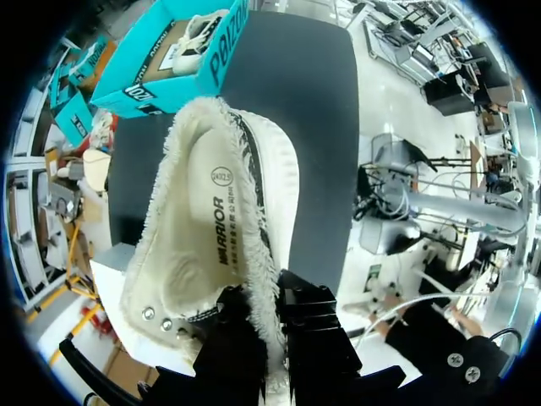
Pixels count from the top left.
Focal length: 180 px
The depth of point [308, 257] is 43.6 cm.
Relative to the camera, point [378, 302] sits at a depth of 135.1 cm.
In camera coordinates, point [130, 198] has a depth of 35.7 cm.
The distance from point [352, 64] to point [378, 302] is 183.2 cm.
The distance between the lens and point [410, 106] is 116.5 cm.
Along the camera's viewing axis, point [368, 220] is 109.1 cm out.
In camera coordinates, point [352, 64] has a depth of 37.3 cm.
